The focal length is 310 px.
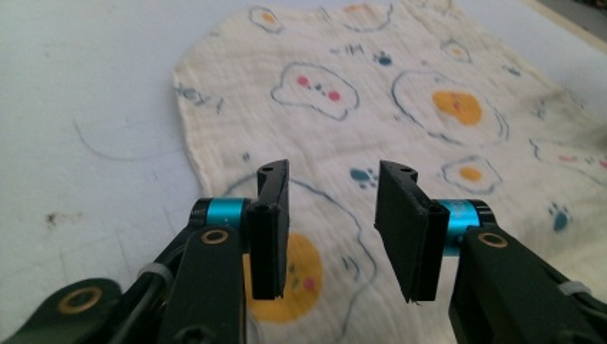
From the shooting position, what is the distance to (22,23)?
0.188 meters

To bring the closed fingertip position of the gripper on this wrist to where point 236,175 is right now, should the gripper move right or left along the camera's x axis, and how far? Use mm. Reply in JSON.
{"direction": "left", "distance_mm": 42}

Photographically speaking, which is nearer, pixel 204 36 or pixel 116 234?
pixel 116 234

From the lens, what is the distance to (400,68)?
0.238m

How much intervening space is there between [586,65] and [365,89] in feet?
0.852

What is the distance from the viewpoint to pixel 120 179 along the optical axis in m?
0.140

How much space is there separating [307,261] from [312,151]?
2.47 inches

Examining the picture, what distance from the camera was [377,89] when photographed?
0.216m

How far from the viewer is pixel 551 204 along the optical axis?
177 mm

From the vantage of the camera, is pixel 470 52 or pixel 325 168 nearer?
pixel 325 168

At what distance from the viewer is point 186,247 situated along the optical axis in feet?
0.216

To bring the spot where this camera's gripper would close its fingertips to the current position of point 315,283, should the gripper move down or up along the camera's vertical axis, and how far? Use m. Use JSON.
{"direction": "down", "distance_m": 0.039}

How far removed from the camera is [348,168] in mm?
170

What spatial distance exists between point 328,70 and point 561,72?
0.236 m

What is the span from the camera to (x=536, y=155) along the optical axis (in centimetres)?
20.8

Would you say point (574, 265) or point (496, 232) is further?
point (574, 265)

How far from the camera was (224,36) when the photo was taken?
218 mm

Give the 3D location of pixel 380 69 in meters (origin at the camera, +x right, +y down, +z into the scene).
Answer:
(0.057, -0.077, 0.232)

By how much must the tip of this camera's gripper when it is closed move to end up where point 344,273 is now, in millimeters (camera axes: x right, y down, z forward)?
(8, 36, 22)

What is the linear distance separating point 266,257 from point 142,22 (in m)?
0.209

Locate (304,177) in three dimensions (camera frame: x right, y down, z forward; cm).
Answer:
(0.0, 0.3, 16.1)

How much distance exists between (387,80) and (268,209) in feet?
0.594

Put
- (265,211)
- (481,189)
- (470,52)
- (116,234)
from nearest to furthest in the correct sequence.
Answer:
(265,211) → (116,234) → (481,189) → (470,52)

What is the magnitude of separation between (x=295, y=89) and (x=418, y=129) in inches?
3.28

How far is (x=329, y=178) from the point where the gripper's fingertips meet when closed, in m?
0.050

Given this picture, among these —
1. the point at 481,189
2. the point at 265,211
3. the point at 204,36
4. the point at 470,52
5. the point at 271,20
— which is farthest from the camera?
the point at 470,52

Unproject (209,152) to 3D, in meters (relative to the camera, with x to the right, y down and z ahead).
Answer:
(-0.048, -0.010, 0.158)
